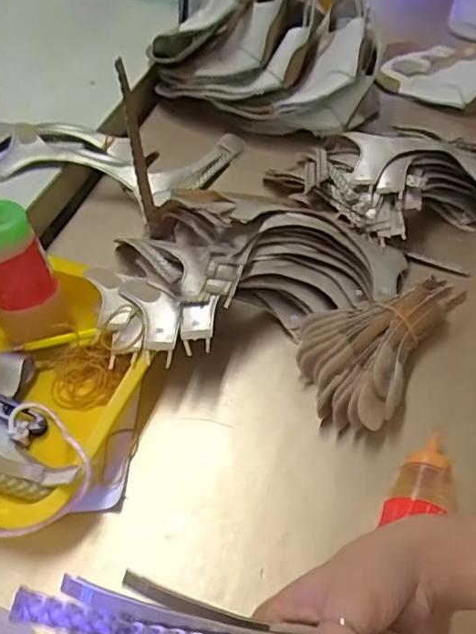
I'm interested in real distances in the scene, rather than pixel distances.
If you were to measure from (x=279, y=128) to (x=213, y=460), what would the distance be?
500mm

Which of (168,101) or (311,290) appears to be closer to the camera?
(311,290)

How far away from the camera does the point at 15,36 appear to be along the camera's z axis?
99.1cm

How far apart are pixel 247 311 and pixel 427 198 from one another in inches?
10.06

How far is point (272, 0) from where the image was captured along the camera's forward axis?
2.442ft

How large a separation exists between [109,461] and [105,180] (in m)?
0.369

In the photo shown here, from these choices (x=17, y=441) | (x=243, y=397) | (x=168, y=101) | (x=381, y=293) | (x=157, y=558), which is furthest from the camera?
(x=168, y=101)

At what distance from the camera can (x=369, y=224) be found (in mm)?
601

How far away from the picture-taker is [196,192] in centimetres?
64.9

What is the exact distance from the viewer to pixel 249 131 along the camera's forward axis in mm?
825

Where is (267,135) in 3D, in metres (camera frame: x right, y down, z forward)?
(0.040, -0.239, 0.818)

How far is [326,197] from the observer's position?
631 mm

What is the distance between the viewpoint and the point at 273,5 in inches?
29.65

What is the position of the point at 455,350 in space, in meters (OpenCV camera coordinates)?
(0.202, 0.032, 0.538)

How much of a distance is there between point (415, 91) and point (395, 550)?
0.773 metres

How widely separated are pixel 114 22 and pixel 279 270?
60.8 centimetres

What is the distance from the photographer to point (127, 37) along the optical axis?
945mm

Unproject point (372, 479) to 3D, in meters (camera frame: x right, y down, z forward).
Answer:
(0.110, 0.133, 0.459)

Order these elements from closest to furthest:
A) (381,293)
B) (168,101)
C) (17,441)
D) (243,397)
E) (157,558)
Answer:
(157,558) → (17,441) → (243,397) → (381,293) → (168,101)

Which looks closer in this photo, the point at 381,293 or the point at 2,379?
the point at 2,379

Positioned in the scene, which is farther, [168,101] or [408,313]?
[168,101]

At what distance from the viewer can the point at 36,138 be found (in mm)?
711

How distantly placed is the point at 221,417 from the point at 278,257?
0.529 feet
